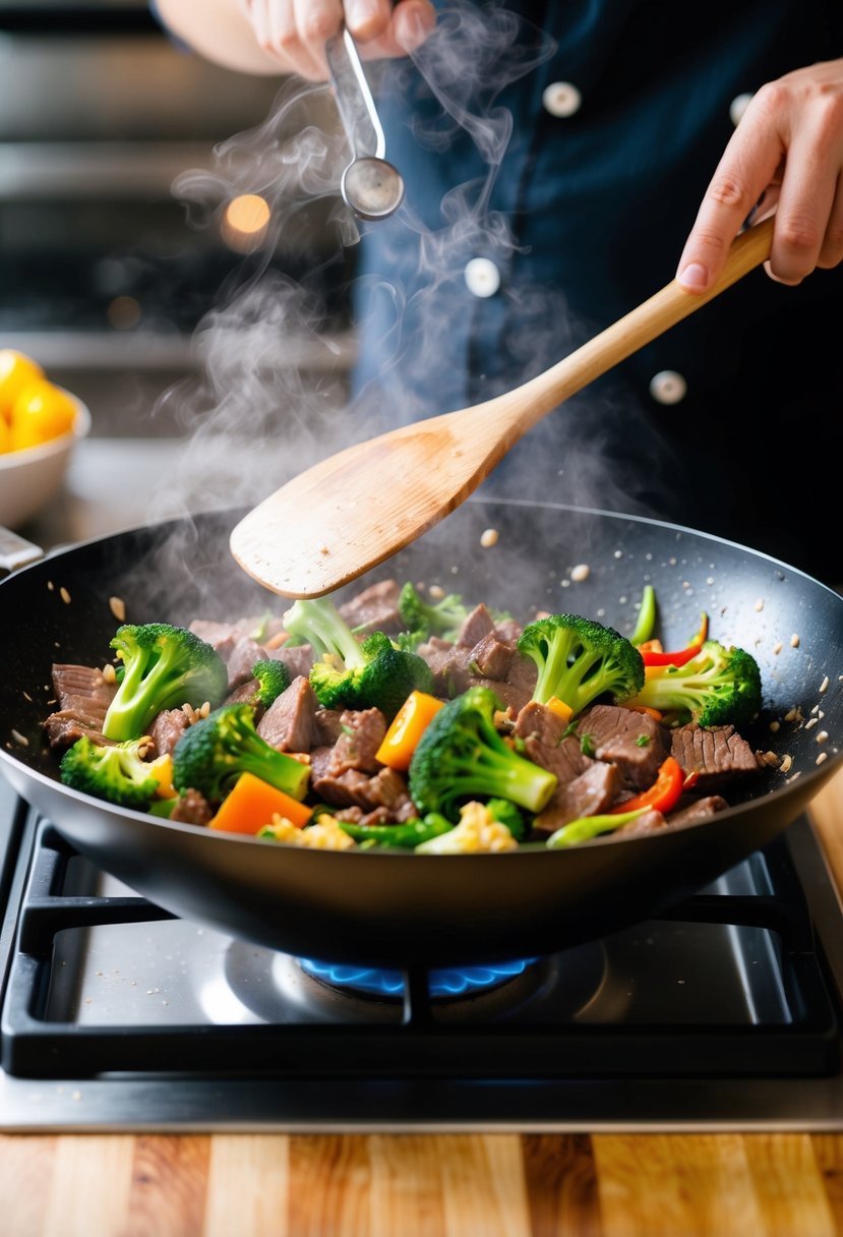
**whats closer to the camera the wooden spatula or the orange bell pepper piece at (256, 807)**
the orange bell pepper piece

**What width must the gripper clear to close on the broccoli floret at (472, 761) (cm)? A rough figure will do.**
around 5 cm

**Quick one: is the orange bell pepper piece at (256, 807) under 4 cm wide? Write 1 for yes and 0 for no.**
1

